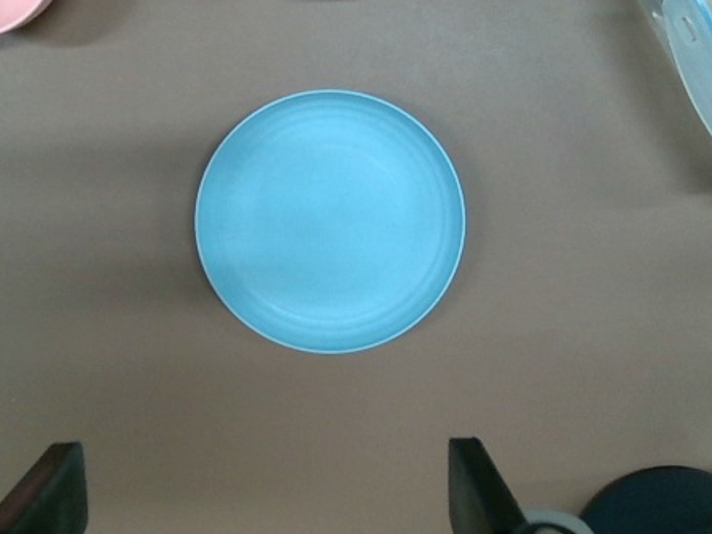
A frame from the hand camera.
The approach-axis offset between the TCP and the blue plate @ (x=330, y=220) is 31.7 centimetres.
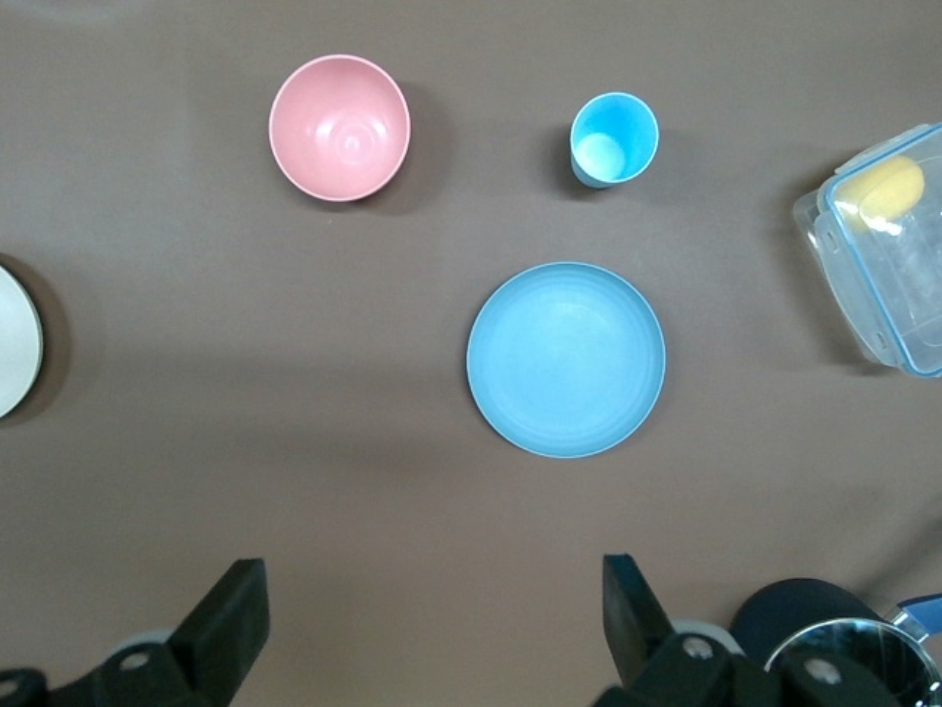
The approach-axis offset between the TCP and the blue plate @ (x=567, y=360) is 43.3 centimetres.
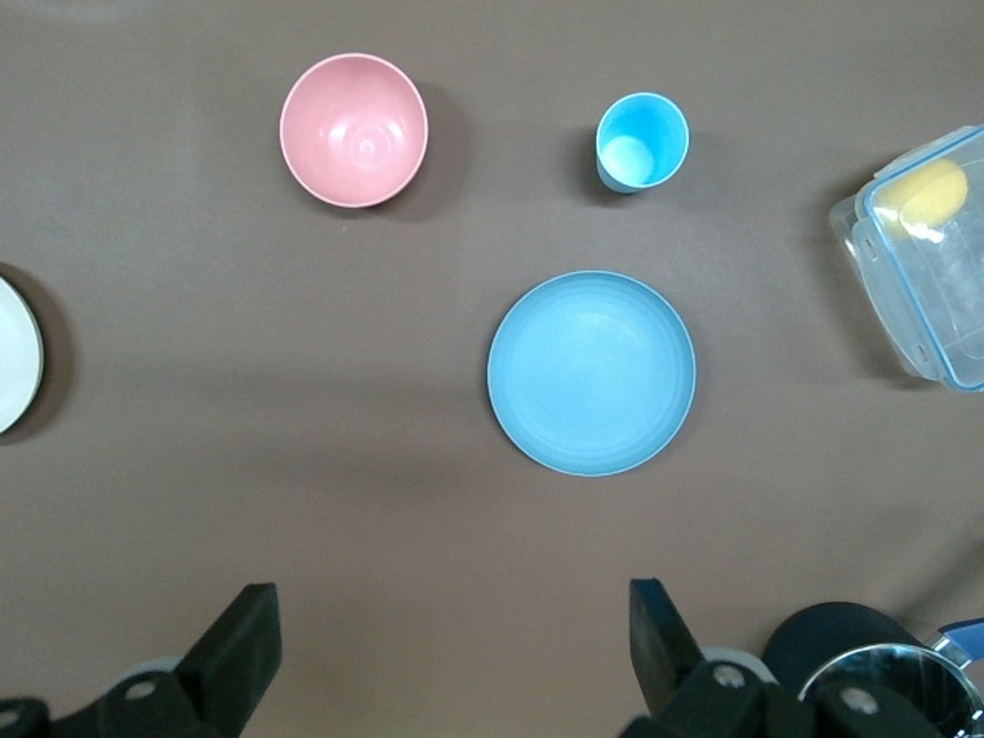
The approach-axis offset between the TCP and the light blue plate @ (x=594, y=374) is 43.1 centimetres.
